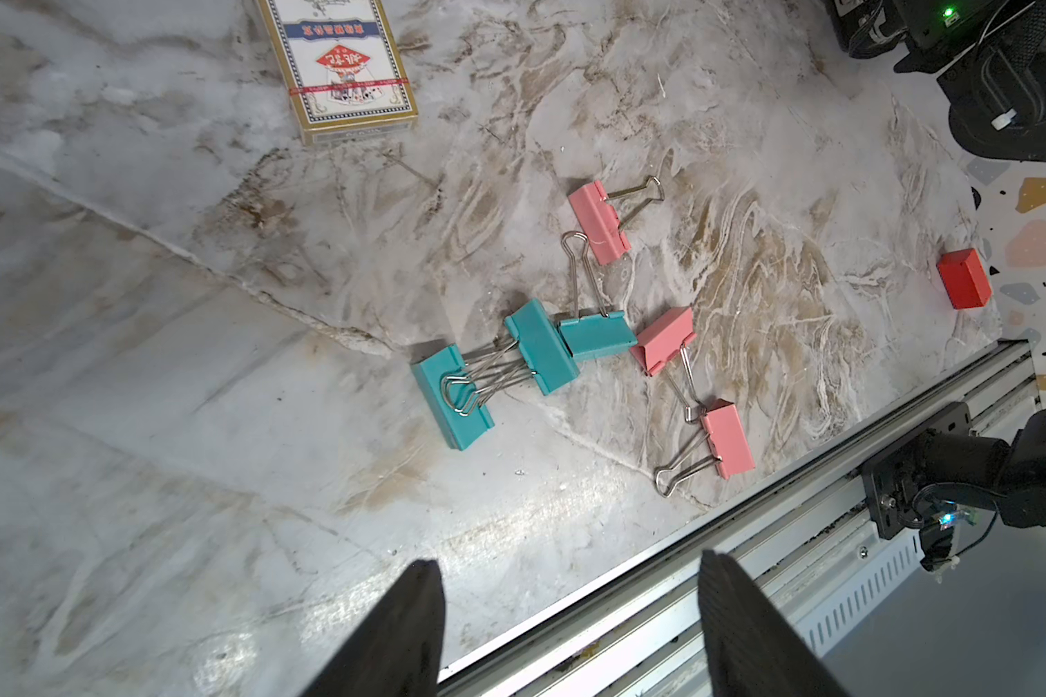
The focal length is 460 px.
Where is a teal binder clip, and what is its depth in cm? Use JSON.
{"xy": [541, 347], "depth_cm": 27.7}
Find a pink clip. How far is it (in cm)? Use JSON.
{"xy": [666, 336], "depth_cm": 32.9}
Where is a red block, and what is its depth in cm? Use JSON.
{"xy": [961, 263], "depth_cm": 52.2}
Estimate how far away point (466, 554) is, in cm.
26.4
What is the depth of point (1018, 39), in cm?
26.2
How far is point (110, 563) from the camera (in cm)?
19.5
